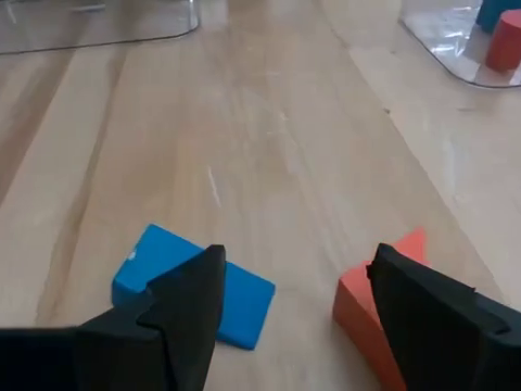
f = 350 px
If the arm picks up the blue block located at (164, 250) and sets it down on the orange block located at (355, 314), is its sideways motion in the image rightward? yes
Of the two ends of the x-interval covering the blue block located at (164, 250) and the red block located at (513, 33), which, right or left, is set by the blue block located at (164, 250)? left
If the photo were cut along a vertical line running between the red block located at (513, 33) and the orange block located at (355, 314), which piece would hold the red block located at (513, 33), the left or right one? right
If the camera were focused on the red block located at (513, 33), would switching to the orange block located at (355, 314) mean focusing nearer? yes
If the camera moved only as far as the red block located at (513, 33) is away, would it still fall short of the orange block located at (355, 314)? no
